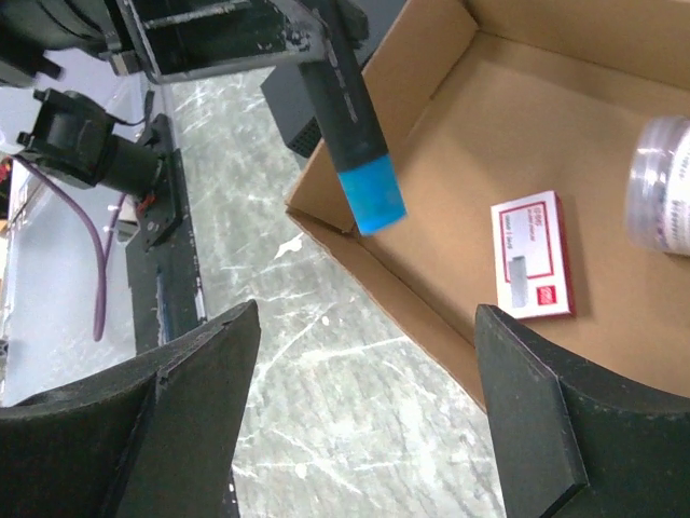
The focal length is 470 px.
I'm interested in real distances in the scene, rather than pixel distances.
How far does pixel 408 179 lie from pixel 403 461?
188 millimetres

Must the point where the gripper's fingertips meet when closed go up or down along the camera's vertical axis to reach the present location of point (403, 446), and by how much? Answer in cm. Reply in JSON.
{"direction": "down", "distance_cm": 9.7}

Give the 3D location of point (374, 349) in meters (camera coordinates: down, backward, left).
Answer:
(0.061, -0.320, -0.021)

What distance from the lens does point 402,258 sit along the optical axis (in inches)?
12.61

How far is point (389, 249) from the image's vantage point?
1.082 feet

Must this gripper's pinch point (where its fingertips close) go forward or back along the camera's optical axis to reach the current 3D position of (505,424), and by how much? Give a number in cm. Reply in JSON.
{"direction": "back", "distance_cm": 4.0}

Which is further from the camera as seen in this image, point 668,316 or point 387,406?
point 387,406

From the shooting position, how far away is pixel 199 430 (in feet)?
0.341

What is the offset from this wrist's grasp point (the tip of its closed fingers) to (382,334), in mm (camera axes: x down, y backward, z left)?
(33, -170, -18)

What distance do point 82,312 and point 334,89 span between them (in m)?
0.593

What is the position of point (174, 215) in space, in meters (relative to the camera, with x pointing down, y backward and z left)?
(-0.049, -0.545, 0.191)

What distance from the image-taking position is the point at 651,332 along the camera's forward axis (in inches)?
8.24

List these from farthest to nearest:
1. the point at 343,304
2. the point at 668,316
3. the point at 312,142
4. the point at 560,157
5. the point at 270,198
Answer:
1. the point at 270,198
2. the point at 312,142
3. the point at 343,304
4. the point at 560,157
5. the point at 668,316

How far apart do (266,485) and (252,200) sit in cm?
25.4

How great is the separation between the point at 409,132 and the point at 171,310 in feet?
1.038

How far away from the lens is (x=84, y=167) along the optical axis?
51.8cm

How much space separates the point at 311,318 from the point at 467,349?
0.477 feet

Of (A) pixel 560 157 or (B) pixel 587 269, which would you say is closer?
(B) pixel 587 269

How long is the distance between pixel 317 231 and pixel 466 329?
117 mm

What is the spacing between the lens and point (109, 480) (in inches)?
2.82

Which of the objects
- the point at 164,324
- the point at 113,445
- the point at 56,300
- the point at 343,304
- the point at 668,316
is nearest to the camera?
the point at 113,445

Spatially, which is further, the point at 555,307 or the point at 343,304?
the point at 343,304

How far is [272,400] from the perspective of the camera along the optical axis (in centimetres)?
37.3

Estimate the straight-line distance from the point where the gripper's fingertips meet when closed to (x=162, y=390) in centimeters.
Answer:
7.4

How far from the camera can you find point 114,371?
9.6 cm

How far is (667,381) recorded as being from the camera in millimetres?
200

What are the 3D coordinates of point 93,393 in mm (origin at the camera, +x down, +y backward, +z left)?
(22, -80, 41)
